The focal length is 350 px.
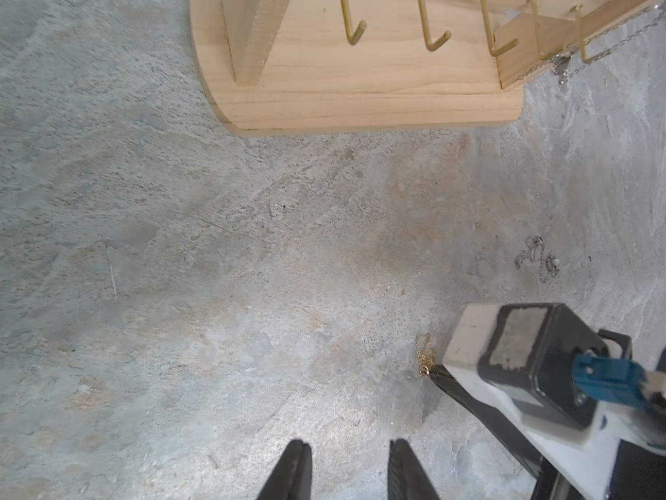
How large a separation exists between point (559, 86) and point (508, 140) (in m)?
0.09

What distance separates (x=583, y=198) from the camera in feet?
1.07

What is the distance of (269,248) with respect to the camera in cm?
19.9

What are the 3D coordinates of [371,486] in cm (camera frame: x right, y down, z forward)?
(2.5, 14.1, 21.7)

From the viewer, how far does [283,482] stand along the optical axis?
7.6cm

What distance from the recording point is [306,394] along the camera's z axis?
20.3 centimetres

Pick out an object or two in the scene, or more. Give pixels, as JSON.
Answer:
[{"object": "silver chain", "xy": [538, 254]}]

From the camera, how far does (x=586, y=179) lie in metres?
0.33

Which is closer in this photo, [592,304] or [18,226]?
[18,226]

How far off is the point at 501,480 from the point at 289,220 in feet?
0.82

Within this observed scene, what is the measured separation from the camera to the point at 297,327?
0.20m

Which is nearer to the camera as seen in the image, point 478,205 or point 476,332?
point 476,332

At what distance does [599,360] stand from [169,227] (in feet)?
0.64

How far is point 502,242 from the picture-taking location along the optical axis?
0.909 feet

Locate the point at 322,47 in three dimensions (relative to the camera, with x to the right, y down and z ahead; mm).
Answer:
(-6, -112, 206)

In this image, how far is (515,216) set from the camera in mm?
284

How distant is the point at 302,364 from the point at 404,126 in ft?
0.53

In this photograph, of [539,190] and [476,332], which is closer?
[476,332]
